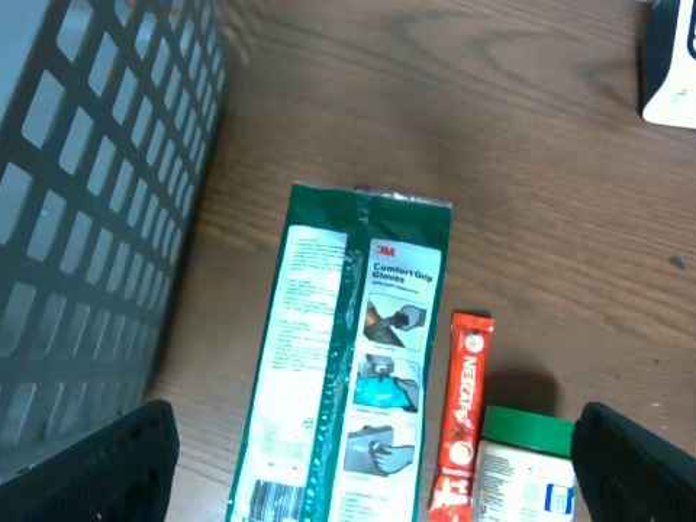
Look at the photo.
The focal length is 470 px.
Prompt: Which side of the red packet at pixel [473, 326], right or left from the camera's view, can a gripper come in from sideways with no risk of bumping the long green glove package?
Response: right

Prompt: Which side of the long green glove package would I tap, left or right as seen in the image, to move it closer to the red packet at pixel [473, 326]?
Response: left

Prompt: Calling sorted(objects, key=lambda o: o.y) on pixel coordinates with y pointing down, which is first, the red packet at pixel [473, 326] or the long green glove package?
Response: the red packet

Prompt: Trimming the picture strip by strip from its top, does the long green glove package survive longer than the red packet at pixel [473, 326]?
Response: yes

